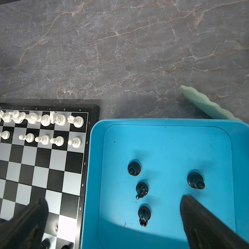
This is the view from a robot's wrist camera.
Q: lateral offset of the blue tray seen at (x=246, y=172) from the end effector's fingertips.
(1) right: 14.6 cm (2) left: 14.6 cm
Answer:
(1) right: 14.6 cm
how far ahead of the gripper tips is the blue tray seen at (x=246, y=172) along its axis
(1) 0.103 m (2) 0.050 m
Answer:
(2) 0.050 m
